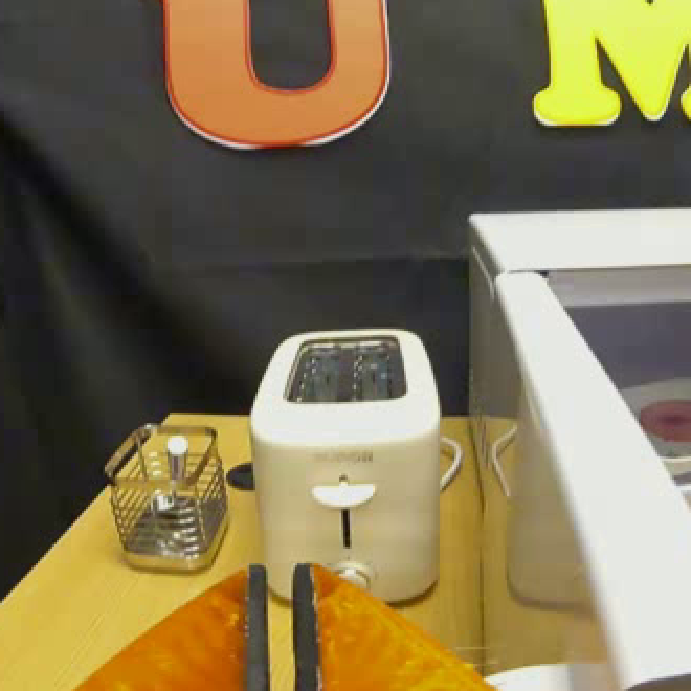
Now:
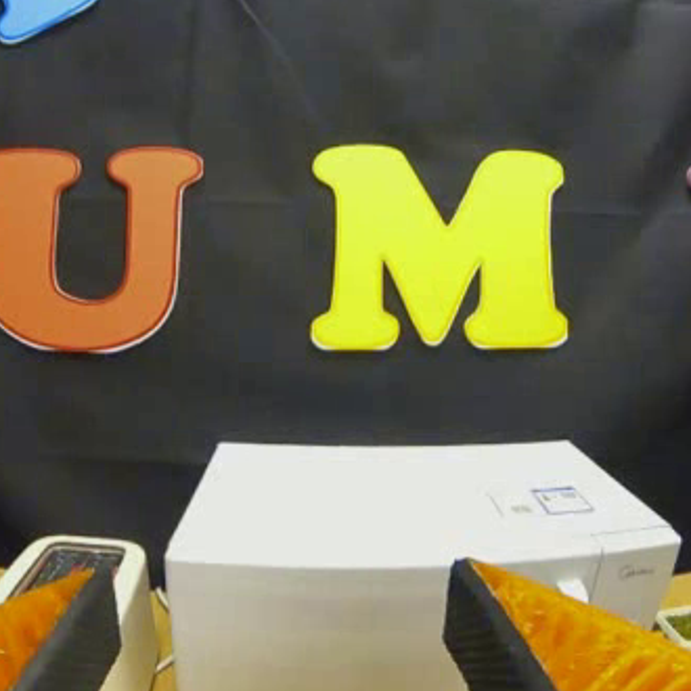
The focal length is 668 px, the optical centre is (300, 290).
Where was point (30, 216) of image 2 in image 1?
[217, 13]
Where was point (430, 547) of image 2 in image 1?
out of view
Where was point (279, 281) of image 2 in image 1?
[494, 59]
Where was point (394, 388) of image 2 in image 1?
[617, 172]
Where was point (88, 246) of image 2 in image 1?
[287, 36]
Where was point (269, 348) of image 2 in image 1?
[485, 133]
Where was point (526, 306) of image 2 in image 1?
out of view
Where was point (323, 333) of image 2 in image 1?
[546, 109]
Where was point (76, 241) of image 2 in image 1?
[272, 33]
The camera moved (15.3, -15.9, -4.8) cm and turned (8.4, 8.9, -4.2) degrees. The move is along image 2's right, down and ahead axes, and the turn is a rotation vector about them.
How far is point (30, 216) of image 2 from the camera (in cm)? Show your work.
In image 1: (217, 13)
Lens distortion: too large to triangulate
Estimated depth ≈ 77.7 cm
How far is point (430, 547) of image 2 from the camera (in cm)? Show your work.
In image 1: out of view, so can't triangulate
Estimated depth ≈ 43.6 cm
